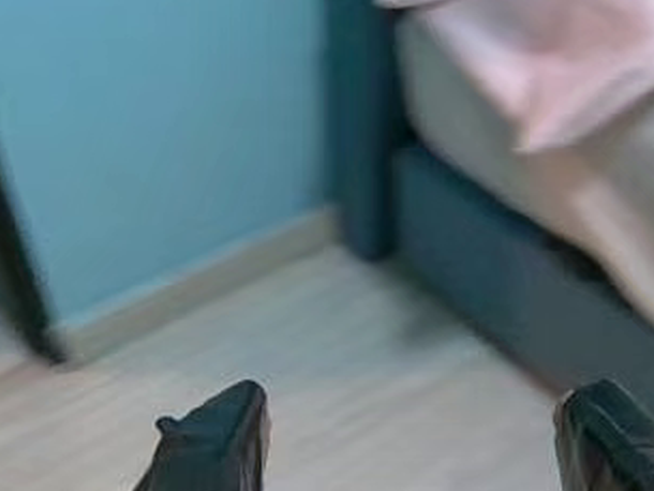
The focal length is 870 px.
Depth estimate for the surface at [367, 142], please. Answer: 1044 mm
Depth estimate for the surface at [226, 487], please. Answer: 79 mm
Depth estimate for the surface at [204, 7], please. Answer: 928 mm
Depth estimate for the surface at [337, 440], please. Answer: 969 mm
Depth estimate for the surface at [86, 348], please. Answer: 1078 mm
